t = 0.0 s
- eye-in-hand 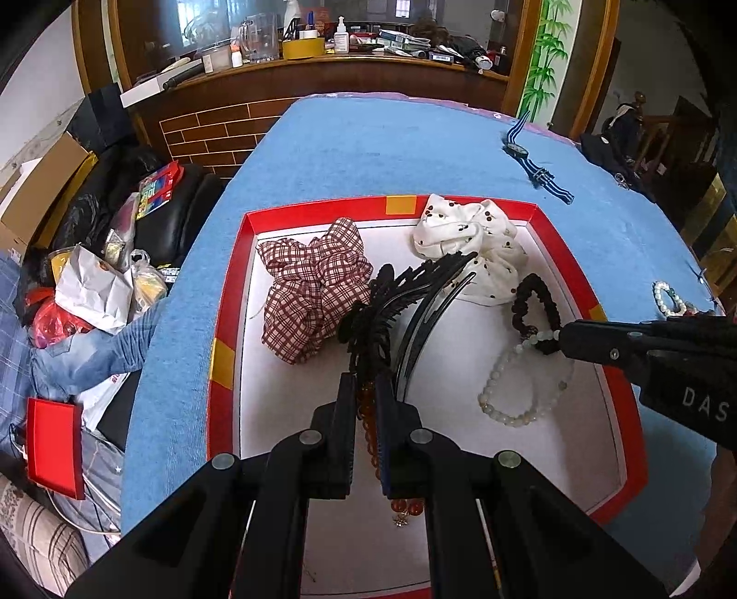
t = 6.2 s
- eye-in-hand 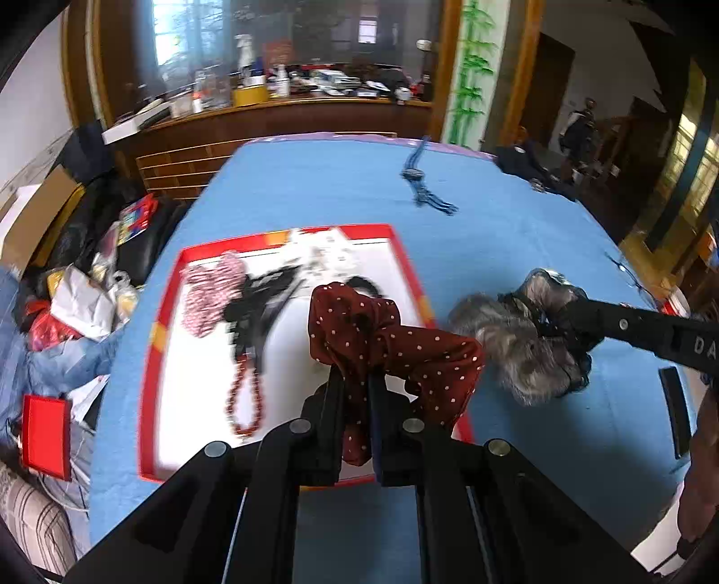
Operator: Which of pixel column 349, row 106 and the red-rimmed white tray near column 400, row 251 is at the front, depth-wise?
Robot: The red-rimmed white tray near column 400, row 251
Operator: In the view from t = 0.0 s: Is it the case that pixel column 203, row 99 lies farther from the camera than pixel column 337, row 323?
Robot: Yep
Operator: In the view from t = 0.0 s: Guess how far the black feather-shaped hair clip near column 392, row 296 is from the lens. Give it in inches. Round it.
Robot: ~6 in
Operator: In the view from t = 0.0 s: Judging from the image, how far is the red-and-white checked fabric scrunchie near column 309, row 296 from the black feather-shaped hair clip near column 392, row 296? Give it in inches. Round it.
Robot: ~2 in
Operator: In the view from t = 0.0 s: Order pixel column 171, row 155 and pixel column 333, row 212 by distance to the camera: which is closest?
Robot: Pixel column 333, row 212
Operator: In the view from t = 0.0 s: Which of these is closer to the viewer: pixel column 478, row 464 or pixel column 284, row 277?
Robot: Pixel column 478, row 464
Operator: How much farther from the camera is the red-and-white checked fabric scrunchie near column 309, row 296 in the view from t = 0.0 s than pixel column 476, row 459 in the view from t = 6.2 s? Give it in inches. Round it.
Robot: 4 in
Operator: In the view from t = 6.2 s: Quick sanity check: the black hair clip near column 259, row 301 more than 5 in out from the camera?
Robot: Yep
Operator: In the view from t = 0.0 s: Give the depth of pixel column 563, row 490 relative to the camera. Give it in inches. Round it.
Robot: ~5 in
